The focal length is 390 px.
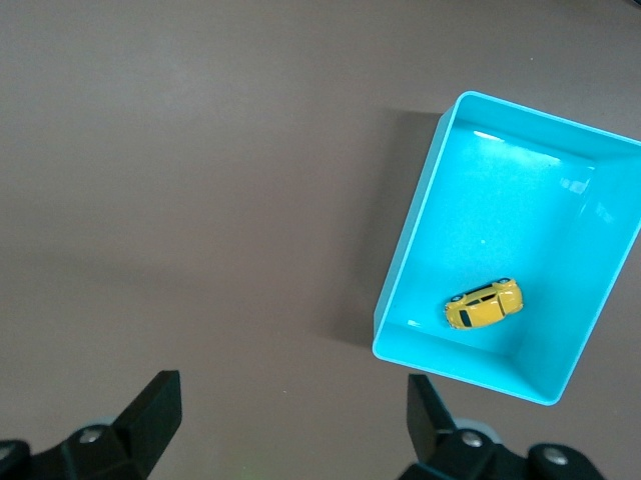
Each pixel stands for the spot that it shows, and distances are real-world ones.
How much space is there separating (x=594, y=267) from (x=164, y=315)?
0.580 m

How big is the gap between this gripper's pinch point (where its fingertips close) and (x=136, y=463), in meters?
0.068

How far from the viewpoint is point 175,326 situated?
58.3 centimetres

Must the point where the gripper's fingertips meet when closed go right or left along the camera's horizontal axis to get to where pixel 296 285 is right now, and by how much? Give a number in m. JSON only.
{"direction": "left", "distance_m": 0.027}

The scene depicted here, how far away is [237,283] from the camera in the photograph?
0.567 metres

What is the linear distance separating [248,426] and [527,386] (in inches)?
16.21

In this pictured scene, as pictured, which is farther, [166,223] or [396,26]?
[166,223]

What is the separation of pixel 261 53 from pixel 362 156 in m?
0.188

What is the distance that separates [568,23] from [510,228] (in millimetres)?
267

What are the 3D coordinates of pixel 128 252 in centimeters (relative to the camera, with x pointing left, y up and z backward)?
(28.4, -1.6, -56.4)

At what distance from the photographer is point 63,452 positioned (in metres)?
0.101

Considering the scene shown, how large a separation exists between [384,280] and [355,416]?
0.734ft

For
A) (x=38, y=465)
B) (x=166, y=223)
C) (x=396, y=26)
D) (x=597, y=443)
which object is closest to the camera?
(x=38, y=465)

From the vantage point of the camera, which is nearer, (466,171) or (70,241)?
(466,171)

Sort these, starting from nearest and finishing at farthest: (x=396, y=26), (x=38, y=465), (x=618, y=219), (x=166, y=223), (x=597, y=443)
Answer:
(x=38, y=465)
(x=618, y=219)
(x=396, y=26)
(x=166, y=223)
(x=597, y=443)

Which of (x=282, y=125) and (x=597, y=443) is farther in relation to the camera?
(x=597, y=443)

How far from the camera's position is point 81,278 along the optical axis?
0.575 metres

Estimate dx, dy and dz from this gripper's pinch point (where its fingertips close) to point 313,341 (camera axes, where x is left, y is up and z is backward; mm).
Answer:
(3, -90, -415)

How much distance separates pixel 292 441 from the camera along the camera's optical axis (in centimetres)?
61.3

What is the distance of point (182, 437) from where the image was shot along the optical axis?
24.40 inches

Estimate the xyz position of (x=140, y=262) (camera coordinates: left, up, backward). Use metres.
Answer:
(0.267, -0.031, -0.567)

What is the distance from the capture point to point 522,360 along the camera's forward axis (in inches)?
21.52

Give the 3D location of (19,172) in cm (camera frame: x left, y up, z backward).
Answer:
(43.3, 9.9, -54.8)

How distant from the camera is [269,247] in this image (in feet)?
1.820

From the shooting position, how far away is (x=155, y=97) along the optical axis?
522 mm

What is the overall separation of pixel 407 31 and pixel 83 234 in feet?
1.740

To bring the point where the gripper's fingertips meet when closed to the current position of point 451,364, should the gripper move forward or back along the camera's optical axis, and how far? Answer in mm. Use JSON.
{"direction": "forward", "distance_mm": 336}
